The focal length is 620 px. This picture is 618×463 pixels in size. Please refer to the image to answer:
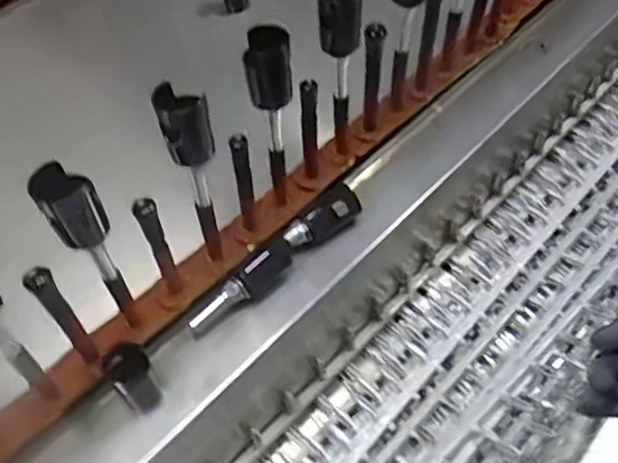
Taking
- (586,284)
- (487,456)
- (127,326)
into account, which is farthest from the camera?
(586,284)

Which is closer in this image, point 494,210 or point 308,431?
point 308,431

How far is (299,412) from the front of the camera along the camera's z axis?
0.739 meters

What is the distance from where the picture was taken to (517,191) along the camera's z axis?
2.993 feet

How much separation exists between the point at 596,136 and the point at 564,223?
0.176 meters

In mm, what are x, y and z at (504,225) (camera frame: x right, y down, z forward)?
(275, -9, 884)

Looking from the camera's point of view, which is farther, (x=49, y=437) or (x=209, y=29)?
(x=209, y=29)

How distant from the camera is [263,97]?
554 millimetres

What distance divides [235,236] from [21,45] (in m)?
0.595

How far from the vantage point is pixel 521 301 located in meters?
0.820

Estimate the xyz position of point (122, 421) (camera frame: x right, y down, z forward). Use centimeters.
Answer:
(-20.2, 20.6, 67.7)

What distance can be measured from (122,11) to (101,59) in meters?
0.088

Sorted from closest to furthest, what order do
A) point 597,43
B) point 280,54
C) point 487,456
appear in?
point 280,54 → point 487,456 → point 597,43

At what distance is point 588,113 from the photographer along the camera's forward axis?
994 mm

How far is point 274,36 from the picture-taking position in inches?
20.61

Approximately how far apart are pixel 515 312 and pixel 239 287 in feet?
1.235

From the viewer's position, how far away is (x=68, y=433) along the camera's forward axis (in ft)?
2.127

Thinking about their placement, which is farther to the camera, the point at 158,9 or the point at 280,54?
the point at 158,9

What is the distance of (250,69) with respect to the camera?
21.57 inches

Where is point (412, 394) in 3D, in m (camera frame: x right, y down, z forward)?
(0.121, 0.190, 0.732)

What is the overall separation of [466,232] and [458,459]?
315 millimetres

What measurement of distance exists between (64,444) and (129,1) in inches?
28.00

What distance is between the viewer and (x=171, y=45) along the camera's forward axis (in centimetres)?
104.2
